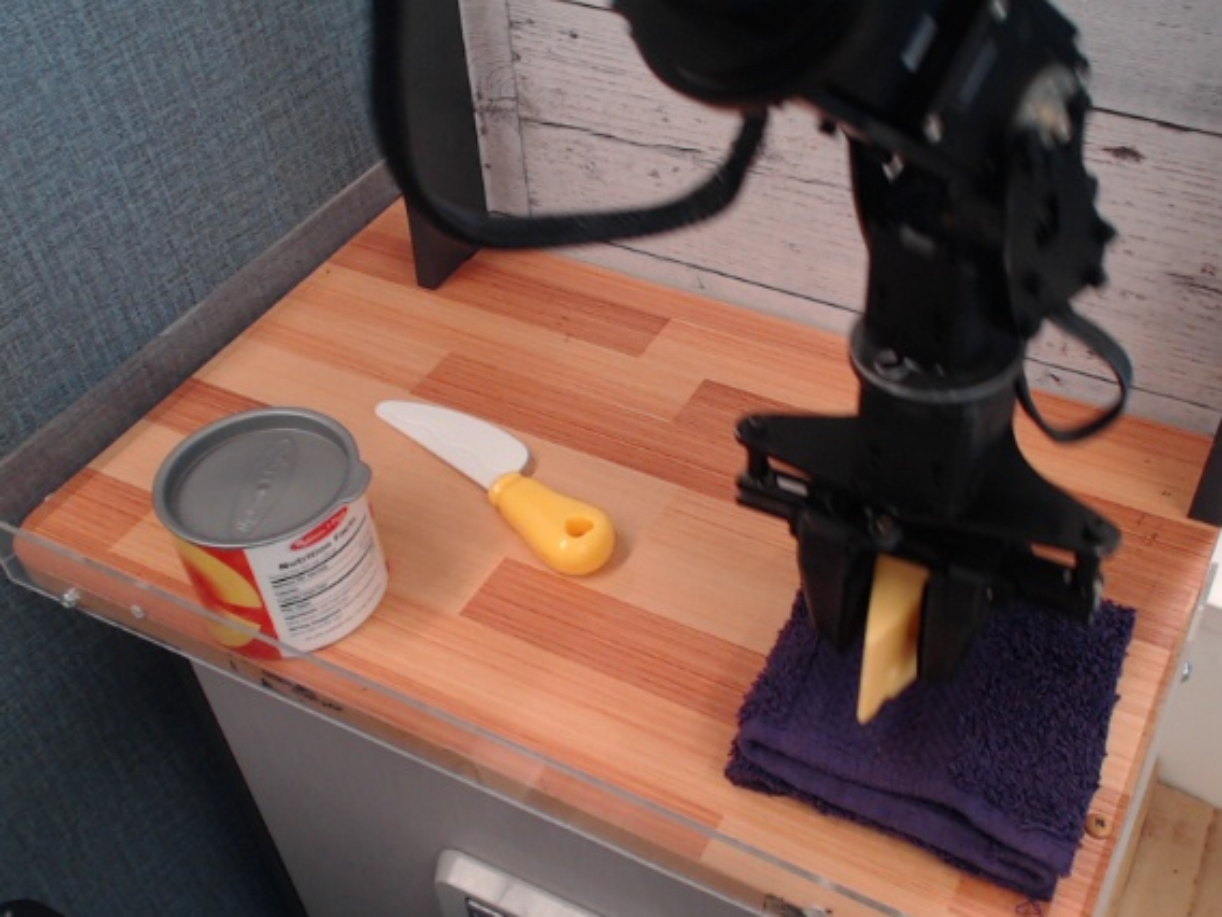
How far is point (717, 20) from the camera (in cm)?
18.0
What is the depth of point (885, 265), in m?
0.291
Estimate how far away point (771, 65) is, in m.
0.193
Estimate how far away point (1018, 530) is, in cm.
32.5
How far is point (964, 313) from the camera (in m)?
0.282
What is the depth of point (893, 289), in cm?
29.3
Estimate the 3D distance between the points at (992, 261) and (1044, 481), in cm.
7.9
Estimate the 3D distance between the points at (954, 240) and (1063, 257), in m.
0.026
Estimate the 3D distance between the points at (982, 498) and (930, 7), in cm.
14.4
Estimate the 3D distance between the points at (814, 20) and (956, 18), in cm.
5.0
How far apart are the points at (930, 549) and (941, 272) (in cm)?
9.2
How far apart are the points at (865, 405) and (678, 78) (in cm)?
12.9
